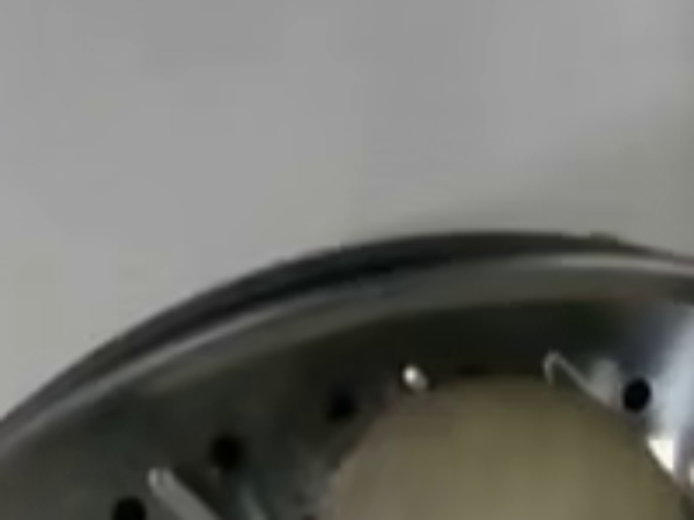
**Question:** How far away does point <248, 237> sit from the point where this was shot? I need it in inches. Return JSON.
**Answer:** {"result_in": 14.8}

**Question:** Estimate the camera's range to point <105, 161>. I need it in inches. Return JSON.
**Answer:** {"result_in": 14.6}

**Question:** How far apart are point <36, 60> and point <64, 223> in real space, point to point? I need it in inches. Return JSON.
**Answer:** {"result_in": 2.0}

